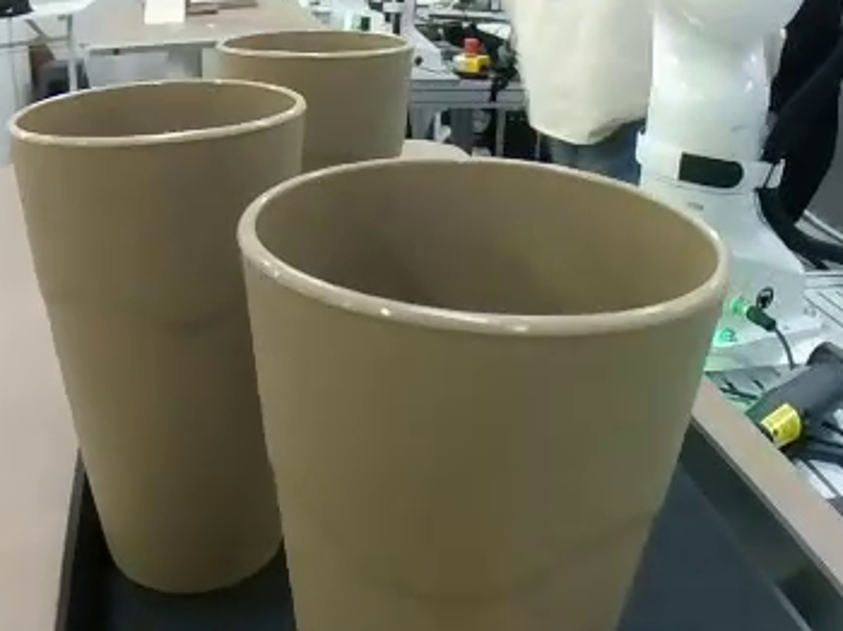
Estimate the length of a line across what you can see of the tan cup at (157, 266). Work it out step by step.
Actual size ≈ 16.9 cm
Endpoints: (157, 85), (157, 588)
Size in pixels = 588 − 85 = 503 px
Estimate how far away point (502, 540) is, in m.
0.14
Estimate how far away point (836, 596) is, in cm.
27.3
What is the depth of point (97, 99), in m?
0.26
